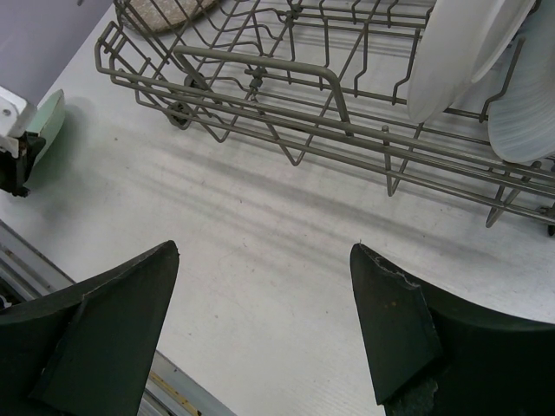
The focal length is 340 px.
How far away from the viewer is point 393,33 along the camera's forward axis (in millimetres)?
427

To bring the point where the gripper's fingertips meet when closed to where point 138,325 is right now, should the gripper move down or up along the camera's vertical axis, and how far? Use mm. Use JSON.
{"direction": "down", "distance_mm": 19}

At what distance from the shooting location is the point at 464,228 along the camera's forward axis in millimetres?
333

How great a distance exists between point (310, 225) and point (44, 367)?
33.3 centimetres

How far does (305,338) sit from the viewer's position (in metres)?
0.346

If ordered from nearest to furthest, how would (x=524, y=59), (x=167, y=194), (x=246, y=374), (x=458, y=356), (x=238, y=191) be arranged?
(x=458, y=356) → (x=524, y=59) → (x=246, y=374) → (x=238, y=191) → (x=167, y=194)

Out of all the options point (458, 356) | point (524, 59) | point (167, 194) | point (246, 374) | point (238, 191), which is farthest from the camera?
point (167, 194)

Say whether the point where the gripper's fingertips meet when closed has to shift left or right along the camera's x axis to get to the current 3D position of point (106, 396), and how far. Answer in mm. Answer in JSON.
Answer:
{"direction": "left", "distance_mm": 39}

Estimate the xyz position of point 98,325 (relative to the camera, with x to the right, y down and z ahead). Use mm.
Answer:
(-45, 28, 84)

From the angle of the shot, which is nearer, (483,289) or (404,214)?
(483,289)

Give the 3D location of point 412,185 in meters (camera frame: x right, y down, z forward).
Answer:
(0.145, -0.029, 0.364)

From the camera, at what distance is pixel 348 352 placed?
329 mm

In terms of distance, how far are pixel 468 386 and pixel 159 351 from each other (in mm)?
396

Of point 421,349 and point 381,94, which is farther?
point 381,94

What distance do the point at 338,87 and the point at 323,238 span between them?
20.2 centimetres

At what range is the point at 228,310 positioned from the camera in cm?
38.4

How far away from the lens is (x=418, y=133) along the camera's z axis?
1.193ft

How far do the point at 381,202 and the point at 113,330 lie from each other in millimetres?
322

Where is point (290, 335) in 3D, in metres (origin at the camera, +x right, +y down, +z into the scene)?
(0.014, 0.127, 0.352)

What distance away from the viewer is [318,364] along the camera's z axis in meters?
0.334

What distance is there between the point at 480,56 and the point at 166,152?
0.404m

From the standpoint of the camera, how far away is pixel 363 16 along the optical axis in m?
0.455

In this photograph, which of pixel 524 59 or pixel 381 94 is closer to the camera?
pixel 524 59

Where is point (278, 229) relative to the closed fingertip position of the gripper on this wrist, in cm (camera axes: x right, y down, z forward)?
(0.7, 0.2, 24.9)

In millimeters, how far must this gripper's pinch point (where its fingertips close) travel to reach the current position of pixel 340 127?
129

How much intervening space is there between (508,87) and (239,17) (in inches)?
16.69

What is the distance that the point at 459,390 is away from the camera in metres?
0.065
